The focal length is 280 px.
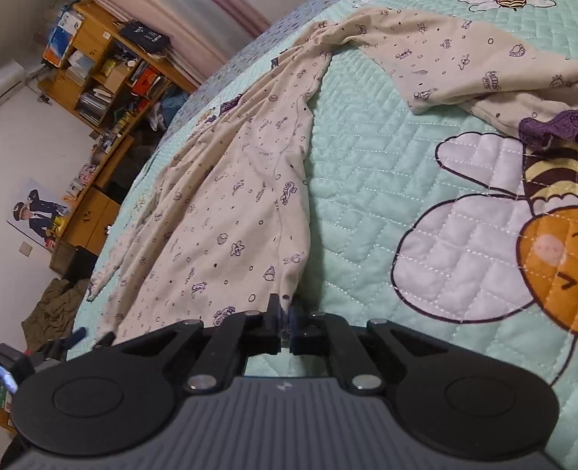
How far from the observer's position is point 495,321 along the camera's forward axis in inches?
3.58

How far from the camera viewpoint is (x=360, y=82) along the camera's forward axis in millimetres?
255

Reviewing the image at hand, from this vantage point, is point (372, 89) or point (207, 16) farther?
point (207, 16)

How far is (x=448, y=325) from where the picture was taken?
0.106 m

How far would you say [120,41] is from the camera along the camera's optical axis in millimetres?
1609

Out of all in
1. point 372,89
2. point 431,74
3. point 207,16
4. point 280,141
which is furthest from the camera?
point 207,16

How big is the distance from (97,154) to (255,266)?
262.7cm

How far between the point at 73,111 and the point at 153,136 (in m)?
1.021

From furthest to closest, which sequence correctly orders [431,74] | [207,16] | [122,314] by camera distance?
1. [207,16]
2. [122,314]
3. [431,74]

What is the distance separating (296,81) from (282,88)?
0.026 meters

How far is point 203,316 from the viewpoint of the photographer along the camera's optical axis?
22.4 centimetres

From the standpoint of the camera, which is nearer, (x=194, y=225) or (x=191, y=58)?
(x=194, y=225)

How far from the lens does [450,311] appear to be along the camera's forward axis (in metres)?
0.107

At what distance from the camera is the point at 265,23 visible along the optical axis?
75.48 inches

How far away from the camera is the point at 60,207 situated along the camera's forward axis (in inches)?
65.55

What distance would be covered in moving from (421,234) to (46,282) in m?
2.295

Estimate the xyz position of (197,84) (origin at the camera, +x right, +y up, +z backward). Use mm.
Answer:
(-808, 1343, -2155)

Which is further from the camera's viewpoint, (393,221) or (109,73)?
(109,73)

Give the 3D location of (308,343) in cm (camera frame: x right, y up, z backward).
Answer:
(0.7, -3.7, -9.2)

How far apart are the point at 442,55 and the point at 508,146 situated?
0.440ft

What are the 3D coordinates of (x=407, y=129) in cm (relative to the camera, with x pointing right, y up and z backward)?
(8.5, 7.5, -17.7)

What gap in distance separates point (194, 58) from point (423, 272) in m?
2.647

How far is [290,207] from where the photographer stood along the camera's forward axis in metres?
0.200
